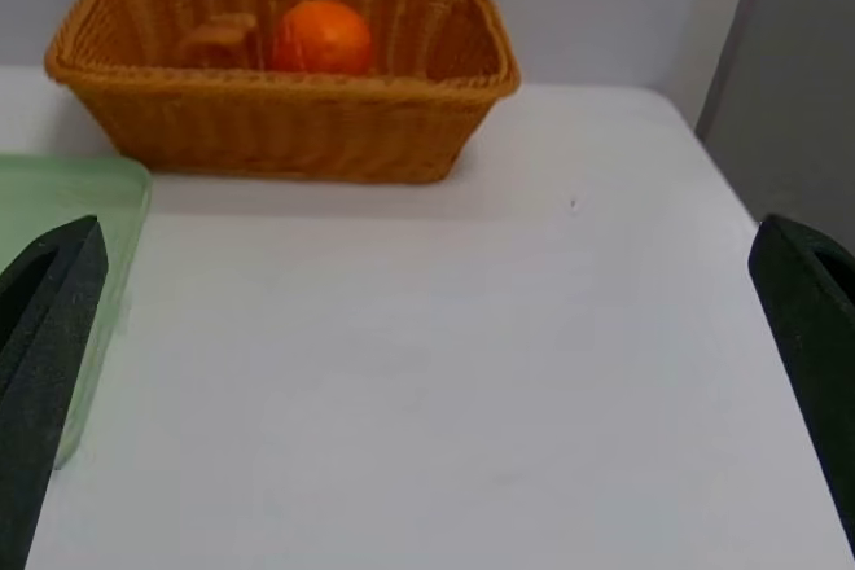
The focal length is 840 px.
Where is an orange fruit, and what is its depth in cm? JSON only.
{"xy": [325, 44], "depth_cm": 56.4}
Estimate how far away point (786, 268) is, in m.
0.11
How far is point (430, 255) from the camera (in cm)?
49.9
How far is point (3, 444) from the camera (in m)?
0.08
